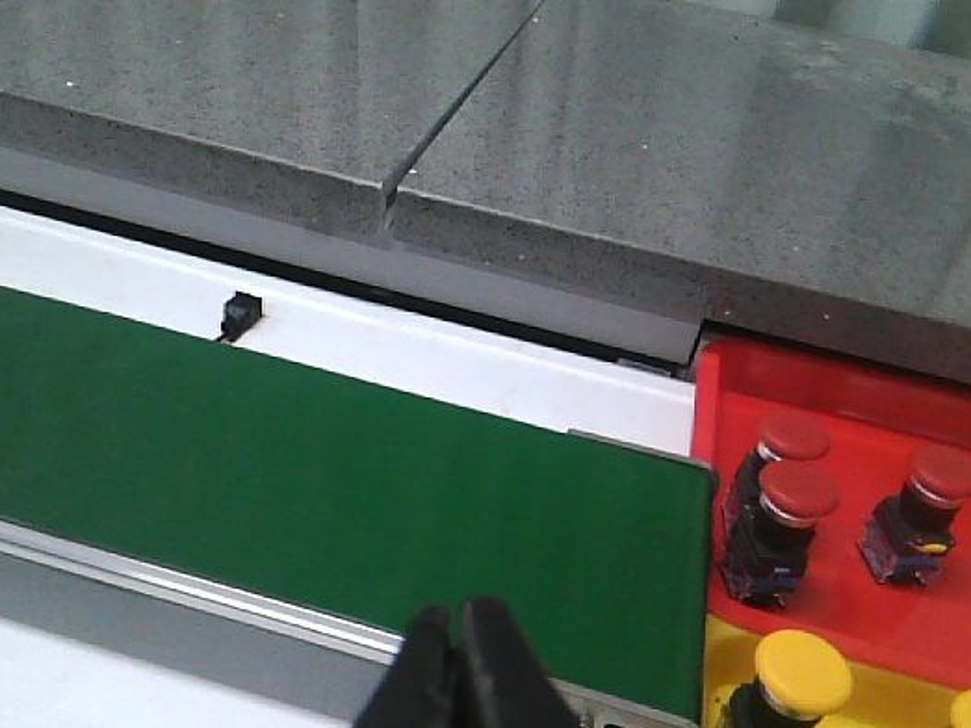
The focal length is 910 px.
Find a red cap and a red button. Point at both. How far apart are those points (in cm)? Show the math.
Red cap: at (789, 435), depth ≈ 47.4 cm
Red button: at (947, 472), depth ≈ 46.6 cm
Gap in the image plane ≈ 7.8 cm
Depth gap = 47.4 - 46.6 = 0.8 cm
Distance = √(gap in the image plane² + depth gap²) = √(7.8² + 0.8²) = 7.8 cm
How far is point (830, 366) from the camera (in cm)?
60.1
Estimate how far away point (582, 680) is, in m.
0.357
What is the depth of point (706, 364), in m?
0.600
